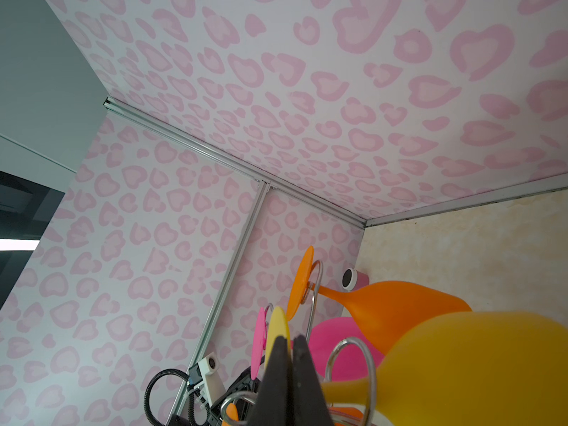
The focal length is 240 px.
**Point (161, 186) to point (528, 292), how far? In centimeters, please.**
About 90.6 centimetres

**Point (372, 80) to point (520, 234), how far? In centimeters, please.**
About 32.5 centimetres

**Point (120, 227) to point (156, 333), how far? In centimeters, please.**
About 33.1 centimetres

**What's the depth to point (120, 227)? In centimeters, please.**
About 76.0 centimetres

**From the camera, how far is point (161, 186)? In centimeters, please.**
About 79.8 centimetres

